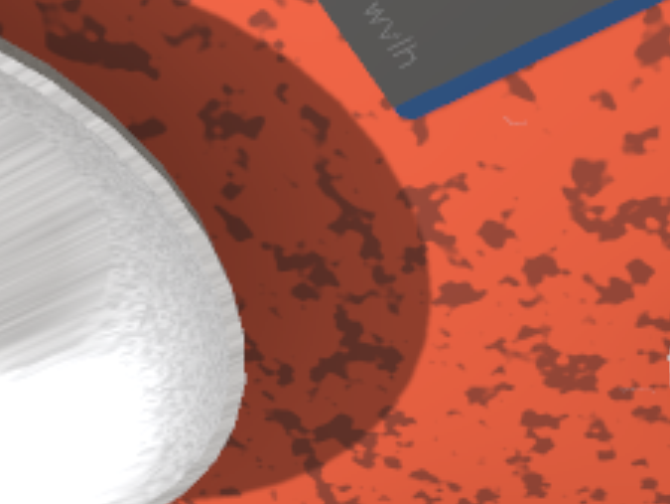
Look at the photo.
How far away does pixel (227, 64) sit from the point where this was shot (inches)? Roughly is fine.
9 in
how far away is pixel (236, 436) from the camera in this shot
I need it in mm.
296 mm
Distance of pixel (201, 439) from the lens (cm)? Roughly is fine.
25 cm
